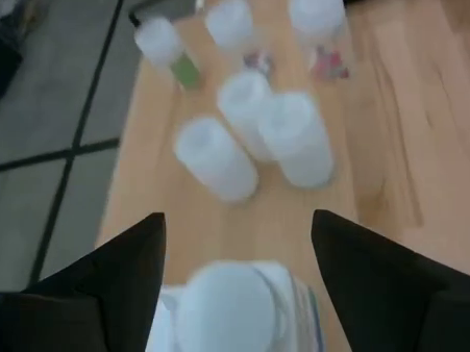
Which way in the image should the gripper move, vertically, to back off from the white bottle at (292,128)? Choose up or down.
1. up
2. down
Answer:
2. down
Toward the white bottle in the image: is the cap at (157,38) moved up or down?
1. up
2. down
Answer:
2. down
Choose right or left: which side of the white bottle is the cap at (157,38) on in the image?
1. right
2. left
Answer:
2. left
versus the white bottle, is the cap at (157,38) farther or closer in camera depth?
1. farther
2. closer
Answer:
1. farther
